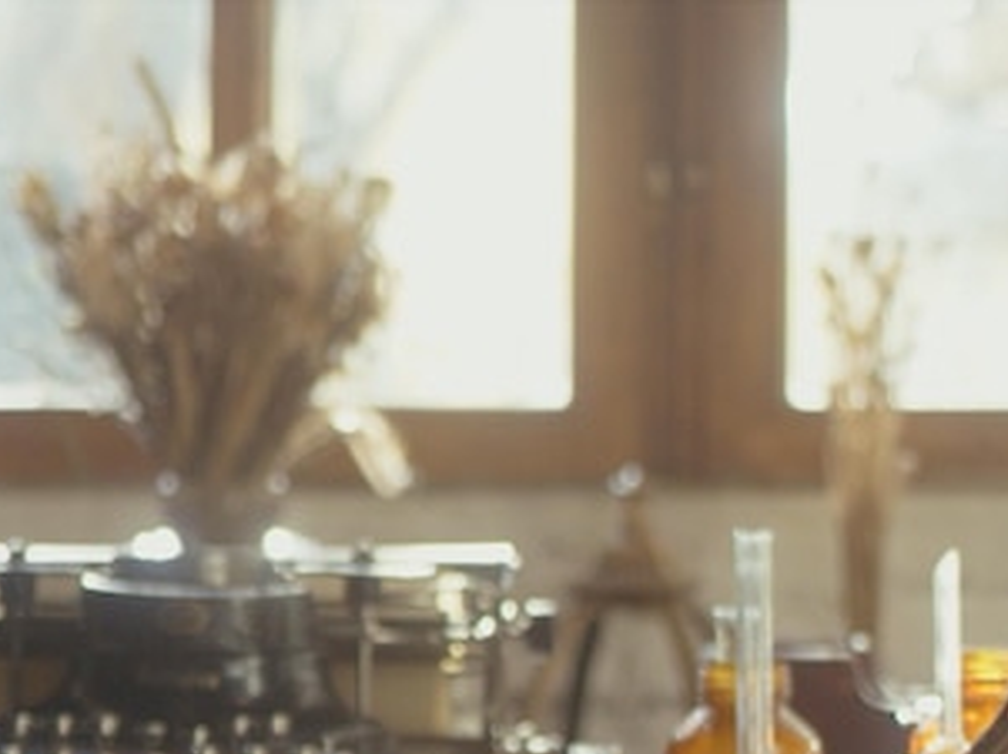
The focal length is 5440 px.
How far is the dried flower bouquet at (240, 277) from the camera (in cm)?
311.4
